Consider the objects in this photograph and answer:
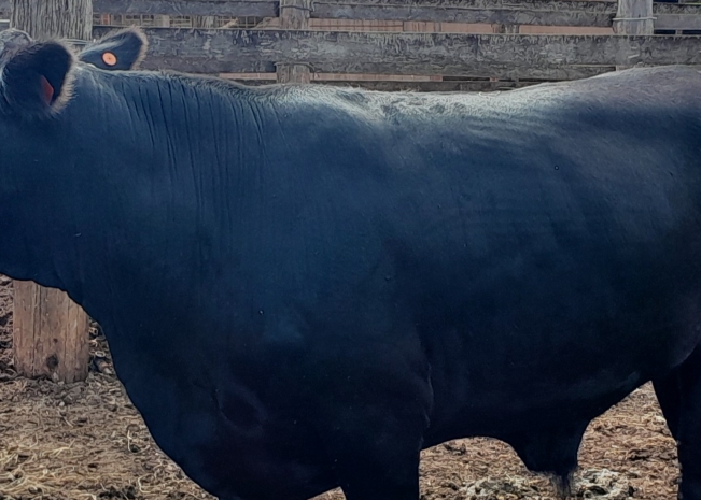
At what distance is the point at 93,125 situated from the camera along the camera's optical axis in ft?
10.3

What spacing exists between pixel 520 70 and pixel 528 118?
3215 millimetres

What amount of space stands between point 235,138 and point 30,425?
263 centimetres

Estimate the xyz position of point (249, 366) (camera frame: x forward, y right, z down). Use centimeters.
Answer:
(290, -23, 27)

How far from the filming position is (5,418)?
540 cm

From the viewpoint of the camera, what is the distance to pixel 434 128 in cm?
321

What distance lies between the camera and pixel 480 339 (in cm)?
306

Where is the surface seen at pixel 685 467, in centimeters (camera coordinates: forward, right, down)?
(353, 97, 63)

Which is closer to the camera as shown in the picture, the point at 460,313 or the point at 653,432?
the point at 460,313

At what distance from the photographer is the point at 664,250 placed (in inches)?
128

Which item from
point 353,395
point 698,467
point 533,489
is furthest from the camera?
point 533,489

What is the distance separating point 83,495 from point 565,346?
2.23 m

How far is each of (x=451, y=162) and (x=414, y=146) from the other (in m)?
0.10

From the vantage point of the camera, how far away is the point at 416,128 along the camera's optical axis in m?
3.20

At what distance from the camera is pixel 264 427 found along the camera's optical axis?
2938mm

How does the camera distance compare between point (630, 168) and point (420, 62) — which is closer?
point (630, 168)

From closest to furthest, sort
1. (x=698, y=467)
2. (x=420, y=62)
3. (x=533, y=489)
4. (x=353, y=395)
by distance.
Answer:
(x=353, y=395)
(x=698, y=467)
(x=533, y=489)
(x=420, y=62)

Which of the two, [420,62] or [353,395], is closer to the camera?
[353,395]

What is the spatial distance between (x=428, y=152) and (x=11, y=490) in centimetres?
238

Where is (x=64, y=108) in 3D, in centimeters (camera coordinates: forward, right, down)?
(313, -70, -35)

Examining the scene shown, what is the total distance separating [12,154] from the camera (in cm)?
312

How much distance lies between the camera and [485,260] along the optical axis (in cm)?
305

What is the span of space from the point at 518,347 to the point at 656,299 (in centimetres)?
43
